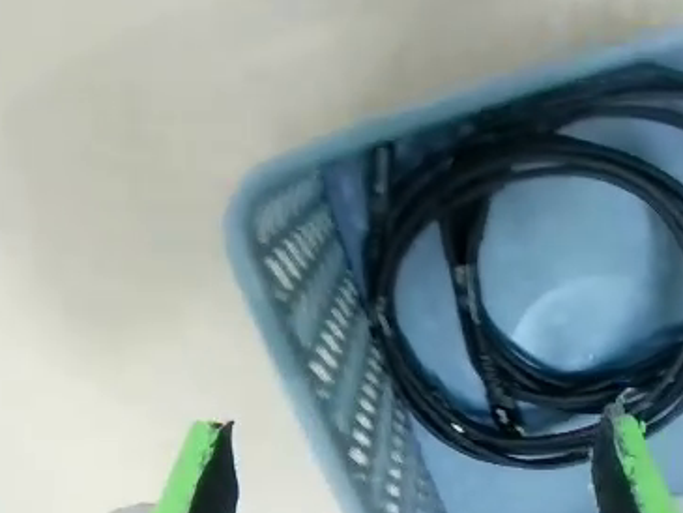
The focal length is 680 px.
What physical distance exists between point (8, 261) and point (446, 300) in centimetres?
23.4

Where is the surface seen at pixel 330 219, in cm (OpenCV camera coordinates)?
(-0.5, -1.6, 30.0)

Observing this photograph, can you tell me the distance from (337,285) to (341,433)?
0.250ft

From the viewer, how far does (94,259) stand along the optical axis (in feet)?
1.100

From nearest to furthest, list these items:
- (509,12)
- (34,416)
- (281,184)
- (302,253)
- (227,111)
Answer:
(281,184), (302,253), (509,12), (227,111), (34,416)

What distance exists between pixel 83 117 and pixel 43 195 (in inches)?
1.86

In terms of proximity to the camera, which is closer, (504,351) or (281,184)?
(281,184)

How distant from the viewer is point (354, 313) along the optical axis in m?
0.298

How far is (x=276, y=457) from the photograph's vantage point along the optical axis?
360 millimetres

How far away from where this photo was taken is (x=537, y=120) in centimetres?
27.4

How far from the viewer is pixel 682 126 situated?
0.888ft

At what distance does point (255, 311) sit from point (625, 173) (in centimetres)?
16.2

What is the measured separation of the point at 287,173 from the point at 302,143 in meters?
0.126

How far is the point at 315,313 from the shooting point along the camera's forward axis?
23.7cm

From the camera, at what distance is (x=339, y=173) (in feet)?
0.997

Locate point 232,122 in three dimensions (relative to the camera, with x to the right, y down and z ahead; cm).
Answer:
(-5.1, -6.2, 30.8)

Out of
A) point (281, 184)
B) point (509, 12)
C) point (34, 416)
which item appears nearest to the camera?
point (281, 184)

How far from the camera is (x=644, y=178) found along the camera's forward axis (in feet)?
0.850

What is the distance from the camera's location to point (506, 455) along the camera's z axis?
325mm

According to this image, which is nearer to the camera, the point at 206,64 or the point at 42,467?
the point at 206,64

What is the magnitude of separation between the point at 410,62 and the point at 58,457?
0.987ft

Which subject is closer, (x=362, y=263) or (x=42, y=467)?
(x=362, y=263)

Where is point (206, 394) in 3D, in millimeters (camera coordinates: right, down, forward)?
(-72, 73, 352)
